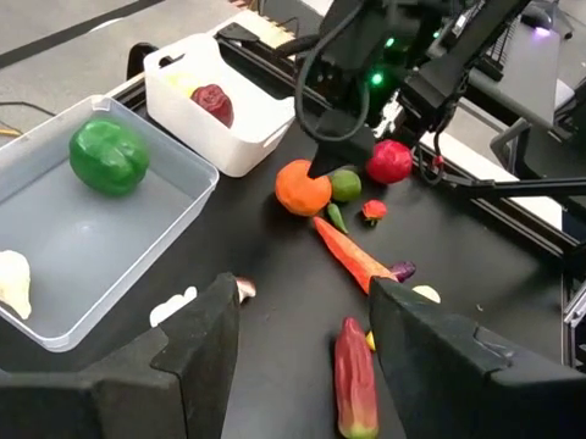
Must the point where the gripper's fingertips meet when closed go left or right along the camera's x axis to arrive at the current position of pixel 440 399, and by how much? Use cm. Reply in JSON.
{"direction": "right", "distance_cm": 2.2}

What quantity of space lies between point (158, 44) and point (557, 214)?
1961 millimetres

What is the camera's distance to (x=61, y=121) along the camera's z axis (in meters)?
0.430

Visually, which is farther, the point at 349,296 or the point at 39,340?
the point at 349,296

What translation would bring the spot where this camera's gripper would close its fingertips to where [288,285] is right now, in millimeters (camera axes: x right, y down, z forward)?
(-9, 62, 381)

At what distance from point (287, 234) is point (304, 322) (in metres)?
0.123

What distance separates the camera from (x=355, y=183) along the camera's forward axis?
1.909 feet

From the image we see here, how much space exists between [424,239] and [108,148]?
1.527ft

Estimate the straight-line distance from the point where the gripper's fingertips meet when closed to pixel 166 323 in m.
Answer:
0.045

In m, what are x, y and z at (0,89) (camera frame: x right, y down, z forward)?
(-1.185, -0.528, 1.524)

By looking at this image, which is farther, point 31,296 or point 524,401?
point 31,296

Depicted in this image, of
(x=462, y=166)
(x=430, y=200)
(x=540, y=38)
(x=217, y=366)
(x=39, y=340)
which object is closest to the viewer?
(x=217, y=366)

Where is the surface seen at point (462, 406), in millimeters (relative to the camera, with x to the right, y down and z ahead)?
(27, 30, 65)

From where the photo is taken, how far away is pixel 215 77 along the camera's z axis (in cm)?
61.1

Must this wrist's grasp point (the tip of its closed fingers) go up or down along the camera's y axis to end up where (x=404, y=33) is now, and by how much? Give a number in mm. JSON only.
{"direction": "up", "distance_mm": 175}

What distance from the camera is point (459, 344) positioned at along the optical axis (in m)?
0.068

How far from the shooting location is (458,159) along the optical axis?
2.542ft

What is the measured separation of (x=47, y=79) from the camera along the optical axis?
1638 mm

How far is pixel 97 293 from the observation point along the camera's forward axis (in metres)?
0.399

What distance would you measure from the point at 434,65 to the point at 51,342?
0.587m

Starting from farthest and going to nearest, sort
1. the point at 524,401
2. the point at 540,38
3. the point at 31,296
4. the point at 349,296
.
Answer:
1. the point at 540,38
2. the point at 349,296
3. the point at 31,296
4. the point at 524,401

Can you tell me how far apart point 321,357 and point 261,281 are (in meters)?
0.113

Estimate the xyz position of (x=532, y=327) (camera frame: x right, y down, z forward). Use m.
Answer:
(0.354, 0.160, 0.601)

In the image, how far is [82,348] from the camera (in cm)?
36.7

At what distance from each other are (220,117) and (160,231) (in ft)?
0.548

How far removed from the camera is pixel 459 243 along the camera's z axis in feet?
2.124
